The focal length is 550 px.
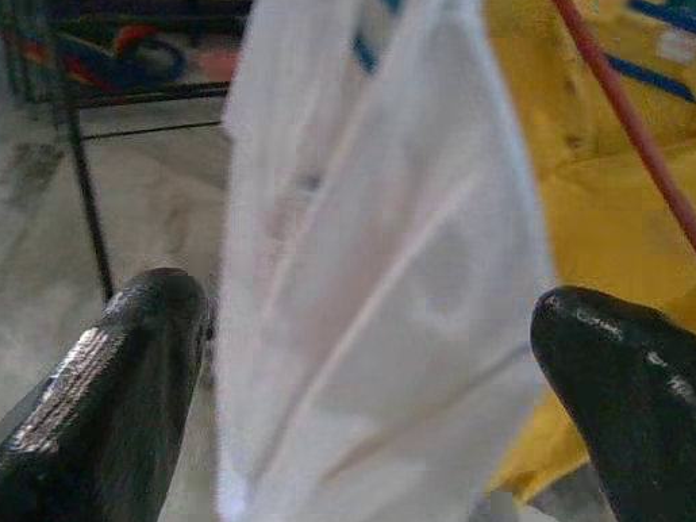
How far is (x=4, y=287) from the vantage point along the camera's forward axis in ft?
3.07

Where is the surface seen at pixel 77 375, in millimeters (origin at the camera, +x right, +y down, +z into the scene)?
(-32, 14, 64)

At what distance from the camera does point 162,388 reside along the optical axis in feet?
0.25

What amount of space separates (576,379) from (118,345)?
2.77 inches

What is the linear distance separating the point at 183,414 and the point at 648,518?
0.07 m

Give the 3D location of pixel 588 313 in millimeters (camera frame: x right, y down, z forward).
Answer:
(38, 8, 87)

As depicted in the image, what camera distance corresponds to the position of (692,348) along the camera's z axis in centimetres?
7.1

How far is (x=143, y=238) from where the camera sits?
106.3 centimetres

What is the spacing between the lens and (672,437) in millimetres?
67

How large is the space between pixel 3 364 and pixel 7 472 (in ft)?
3.12

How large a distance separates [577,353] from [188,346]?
6.3 cm

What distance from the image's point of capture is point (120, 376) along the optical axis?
66mm

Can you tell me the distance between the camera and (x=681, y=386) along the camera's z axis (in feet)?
0.22

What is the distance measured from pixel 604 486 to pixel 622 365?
0.02 meters

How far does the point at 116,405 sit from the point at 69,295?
39.30 inches

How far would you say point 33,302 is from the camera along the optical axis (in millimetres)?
928

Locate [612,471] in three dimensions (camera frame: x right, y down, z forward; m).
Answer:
(0.039, 0.031, 0.081)

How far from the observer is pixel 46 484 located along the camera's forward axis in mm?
54
